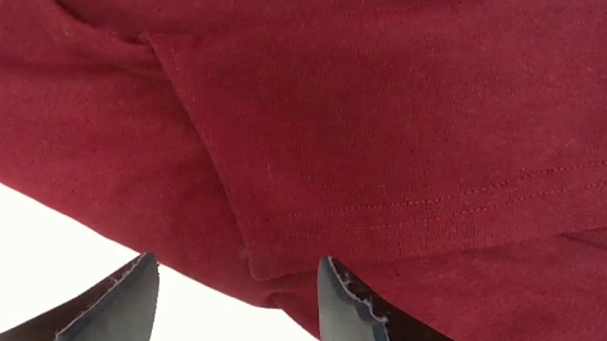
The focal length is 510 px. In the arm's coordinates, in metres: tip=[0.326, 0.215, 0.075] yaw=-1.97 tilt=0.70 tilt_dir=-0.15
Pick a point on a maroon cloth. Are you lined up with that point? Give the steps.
Maroon cloth: pixel (413, 89)
Where the gripper would land, going straight down: (268, 226)
Offset right in the image ≈ 0.051 m
Offset up in the image ≈ 0.053 m
Image right, in the arm's axes = (cos(yaw), sin(yaw)) = (cos(-1.97), sin(-1.97)) = (-0.389, -0.921)
Image up, in the arm's axes = (-sin(yaw), cos(yaw)) = (0.921, -0.389)
Move = offset right · image right + offset up · image up = 0.051 · (-0.389, -0.921) + 0.053 · (0.921, -0.389) = (0.029, -0.068) m
New position = tip + move = (0.326, 0.215) + (0.029, -0.068) = (0.355, 0.147) m
Length of the move = √(0.029² + (-0.068)²) = 0.074 m
Lined up (within 0.02 m)? 0.074 ≥ 0.02, so no
